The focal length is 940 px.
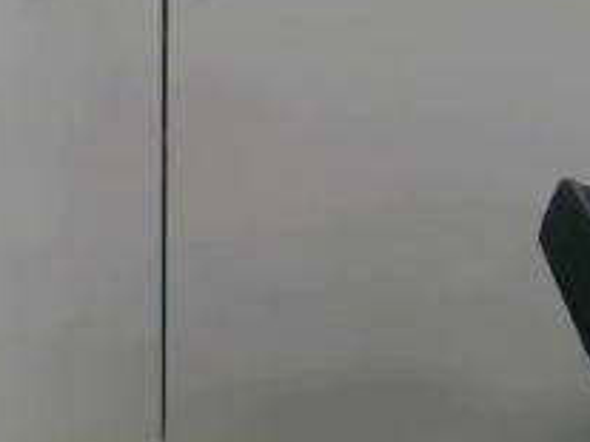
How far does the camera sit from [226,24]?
0.412 m

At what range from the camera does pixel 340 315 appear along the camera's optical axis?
539 millimetres

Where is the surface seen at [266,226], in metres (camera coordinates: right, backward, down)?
(-0.017, -0.490, 0.003)

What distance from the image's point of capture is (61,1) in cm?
40.7

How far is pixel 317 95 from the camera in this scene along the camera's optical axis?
44.1 centimetres

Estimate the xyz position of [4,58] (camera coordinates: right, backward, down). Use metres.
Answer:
(-0.136, -0.425, -0.077)

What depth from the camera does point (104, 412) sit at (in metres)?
0.604

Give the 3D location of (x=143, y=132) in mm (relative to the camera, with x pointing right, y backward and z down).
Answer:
(-75, -452, -43)

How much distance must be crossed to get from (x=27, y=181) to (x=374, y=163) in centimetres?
17.7

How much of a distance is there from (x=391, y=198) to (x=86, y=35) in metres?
0.173

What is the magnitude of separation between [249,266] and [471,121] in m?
0.137

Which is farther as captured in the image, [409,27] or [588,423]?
[588,423]

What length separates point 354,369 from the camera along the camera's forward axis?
57.4 cm

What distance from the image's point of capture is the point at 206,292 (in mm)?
523

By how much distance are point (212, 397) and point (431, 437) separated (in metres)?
0.152

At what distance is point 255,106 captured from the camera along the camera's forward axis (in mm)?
441

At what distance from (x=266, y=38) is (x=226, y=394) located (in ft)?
0.838

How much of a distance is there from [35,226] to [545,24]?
0.270 metres

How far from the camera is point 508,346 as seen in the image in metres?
0.571

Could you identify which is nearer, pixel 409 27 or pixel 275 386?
pixel 409 27
